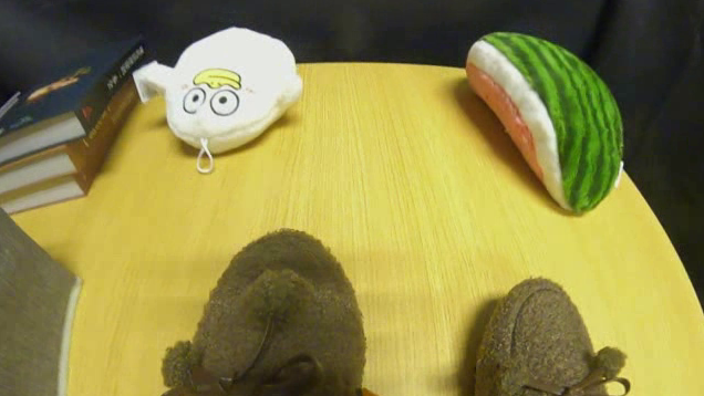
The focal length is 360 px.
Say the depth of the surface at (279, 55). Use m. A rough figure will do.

roughly 0.41 m

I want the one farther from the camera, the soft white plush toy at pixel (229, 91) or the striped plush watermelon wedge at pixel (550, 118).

the soft white plush toy

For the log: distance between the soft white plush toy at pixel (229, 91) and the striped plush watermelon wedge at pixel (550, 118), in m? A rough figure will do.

roughly 0.32 m

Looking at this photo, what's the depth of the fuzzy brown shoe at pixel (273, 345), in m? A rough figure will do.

roughly 0.12 m

